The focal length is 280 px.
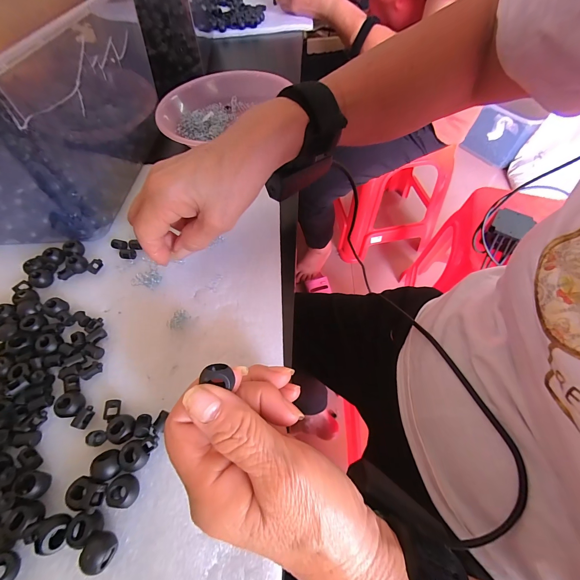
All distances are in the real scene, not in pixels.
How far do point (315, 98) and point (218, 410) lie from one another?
8.61 inches

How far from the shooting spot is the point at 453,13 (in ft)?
0.73

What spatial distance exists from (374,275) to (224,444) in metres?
1.22

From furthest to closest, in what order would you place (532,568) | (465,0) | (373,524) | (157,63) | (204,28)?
(204,28)
(157,63)
(465,0)
(532,568)
(373,524)

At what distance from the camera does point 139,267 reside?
0.883 ft

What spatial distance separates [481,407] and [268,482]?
0.20 metres

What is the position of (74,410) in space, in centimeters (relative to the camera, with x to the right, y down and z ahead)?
(-15.1, 8.5, 19.9)

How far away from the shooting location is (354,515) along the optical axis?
0.426 ft

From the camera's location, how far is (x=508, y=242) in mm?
577

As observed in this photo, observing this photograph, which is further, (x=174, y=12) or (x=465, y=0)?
(x=174, y=12)

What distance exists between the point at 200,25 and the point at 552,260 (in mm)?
775

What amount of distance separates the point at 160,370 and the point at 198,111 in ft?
1.24

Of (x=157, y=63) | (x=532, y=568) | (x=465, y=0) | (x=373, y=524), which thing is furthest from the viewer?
(x=157, y=63)

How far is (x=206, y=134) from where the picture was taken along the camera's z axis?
15.38 inches

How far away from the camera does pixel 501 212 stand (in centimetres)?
60.2

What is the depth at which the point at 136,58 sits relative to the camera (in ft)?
1.26

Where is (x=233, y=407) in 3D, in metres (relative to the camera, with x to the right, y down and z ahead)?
(-0.027, 0.056, 0.134)

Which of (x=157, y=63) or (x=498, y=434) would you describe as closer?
(x=498, y=434)

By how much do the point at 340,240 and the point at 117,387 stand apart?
1.10 meters

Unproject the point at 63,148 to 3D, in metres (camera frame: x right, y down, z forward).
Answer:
(-0.241, -0.151, 0.302)

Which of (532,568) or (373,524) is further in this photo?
(532,568)

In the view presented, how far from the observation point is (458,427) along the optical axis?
0.23 meters

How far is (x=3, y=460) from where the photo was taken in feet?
0.59
